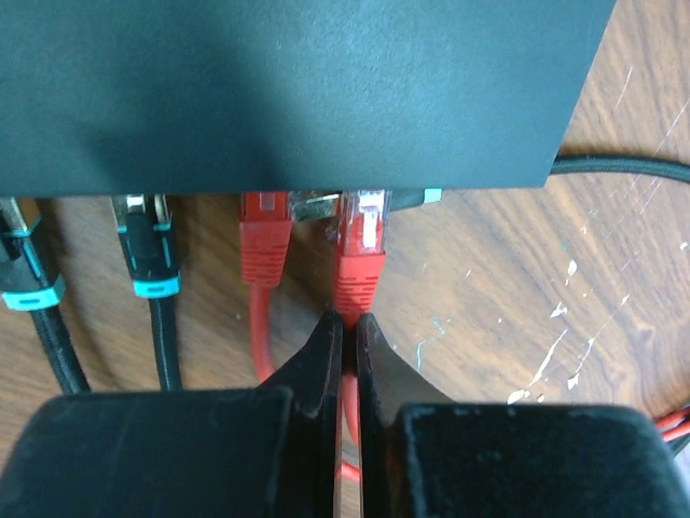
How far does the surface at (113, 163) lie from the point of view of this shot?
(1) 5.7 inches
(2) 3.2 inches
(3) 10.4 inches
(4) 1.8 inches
2
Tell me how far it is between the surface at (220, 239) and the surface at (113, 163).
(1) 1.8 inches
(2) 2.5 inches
1
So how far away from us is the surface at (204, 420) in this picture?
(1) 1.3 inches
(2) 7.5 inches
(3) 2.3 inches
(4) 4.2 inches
1
